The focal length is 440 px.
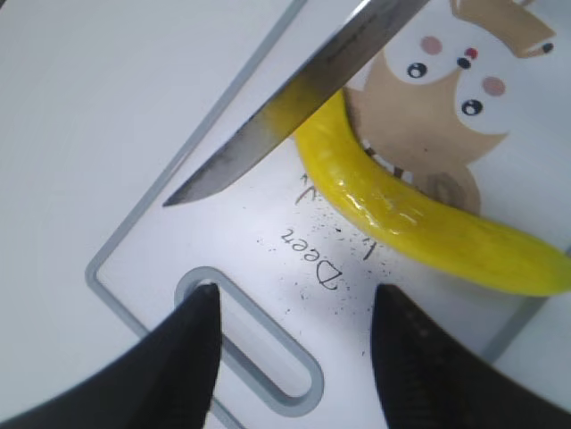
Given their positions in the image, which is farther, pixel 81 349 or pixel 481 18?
pixel 81 349

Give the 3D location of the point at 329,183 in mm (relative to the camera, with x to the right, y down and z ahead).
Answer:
(24, -10, 244)

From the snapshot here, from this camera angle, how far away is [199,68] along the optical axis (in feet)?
0.98

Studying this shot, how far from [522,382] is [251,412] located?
15.8cm

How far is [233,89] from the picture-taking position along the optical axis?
28.9 centimetres

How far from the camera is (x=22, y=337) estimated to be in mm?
307

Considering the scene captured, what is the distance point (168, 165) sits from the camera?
0.29 metres

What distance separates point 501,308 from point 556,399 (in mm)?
58

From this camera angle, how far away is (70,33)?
319mm

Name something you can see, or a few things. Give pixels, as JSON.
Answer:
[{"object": "blade", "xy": [285, 107]}]

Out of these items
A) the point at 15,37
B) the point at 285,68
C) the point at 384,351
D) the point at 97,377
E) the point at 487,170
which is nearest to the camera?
the point at 97,377

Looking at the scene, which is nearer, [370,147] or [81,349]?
[370,147]

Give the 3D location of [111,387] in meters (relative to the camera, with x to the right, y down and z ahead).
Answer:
(-0.029, 0.030, 0.072)

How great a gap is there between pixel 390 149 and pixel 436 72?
0.05 meters

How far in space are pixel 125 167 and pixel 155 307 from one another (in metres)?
0.10

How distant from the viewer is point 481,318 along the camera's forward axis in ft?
0.82

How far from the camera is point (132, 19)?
310mm

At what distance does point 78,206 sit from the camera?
12.08 inches
